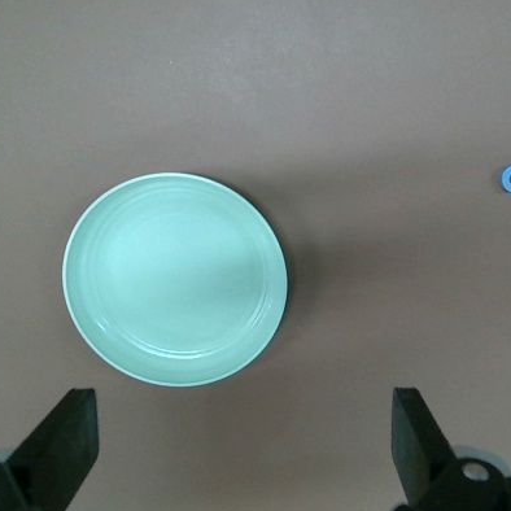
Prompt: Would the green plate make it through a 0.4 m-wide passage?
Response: yes

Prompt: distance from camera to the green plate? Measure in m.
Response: approx. 0.465 m

